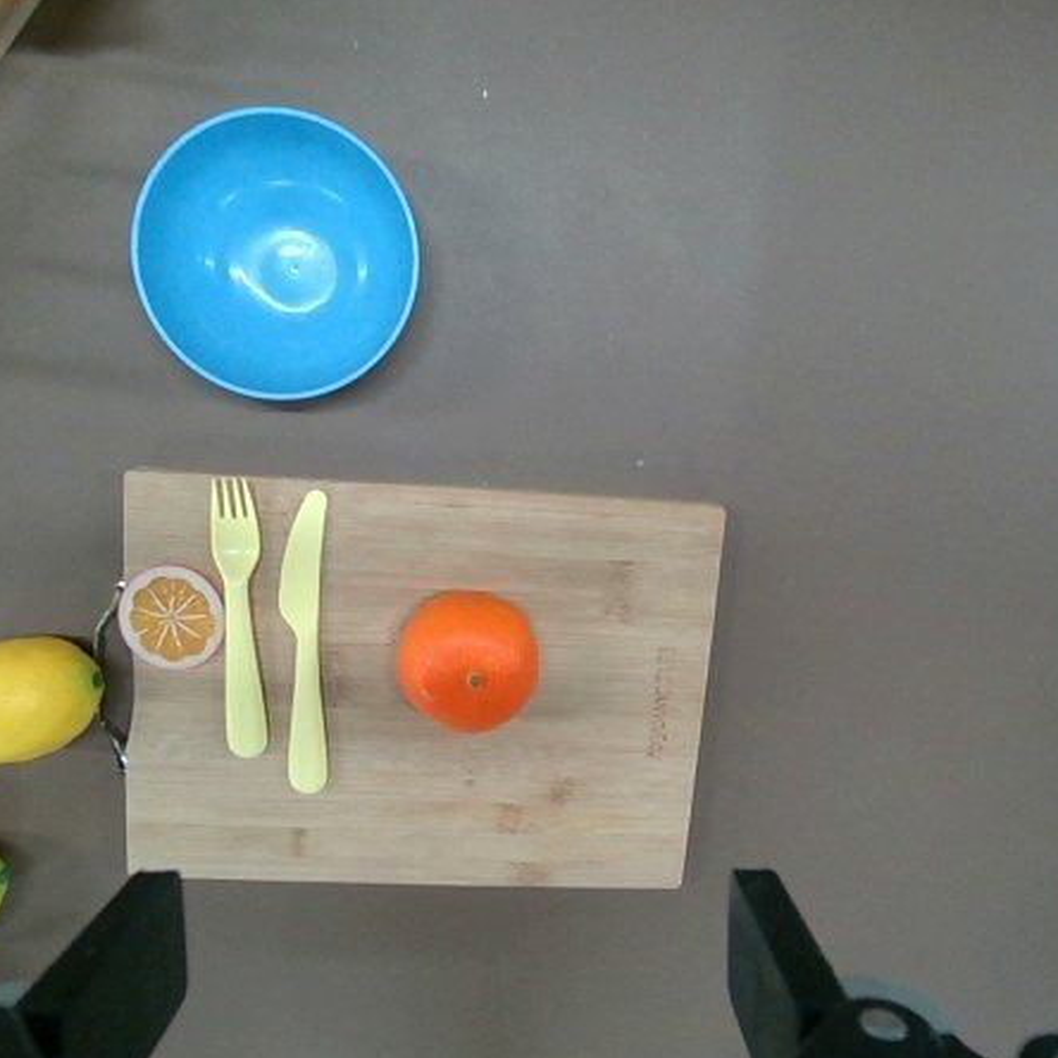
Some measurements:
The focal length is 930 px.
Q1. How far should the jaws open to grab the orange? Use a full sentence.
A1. The span of the orange from edge to edge is 7.5cm.

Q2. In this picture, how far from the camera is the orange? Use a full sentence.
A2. The z-distance from the camera to the orange is 47.0cm.

